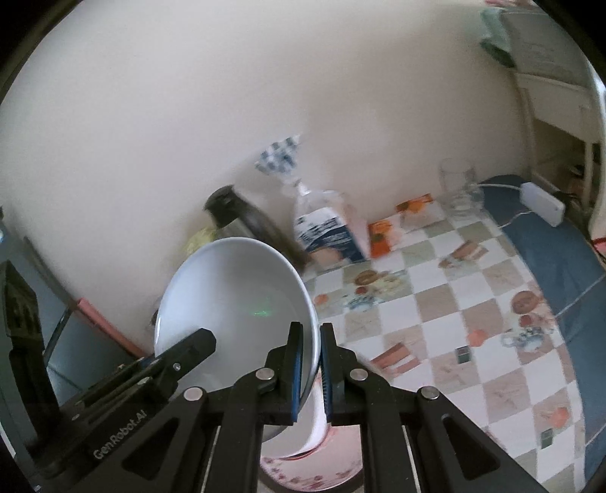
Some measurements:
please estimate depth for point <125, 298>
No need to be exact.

Around 36 inches

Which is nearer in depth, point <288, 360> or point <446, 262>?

Point <288, 360>

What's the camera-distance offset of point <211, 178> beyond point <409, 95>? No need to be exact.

Around 6 inches

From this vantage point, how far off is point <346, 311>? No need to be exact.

Around 17 inches

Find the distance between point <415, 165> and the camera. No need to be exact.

Around 18 inches

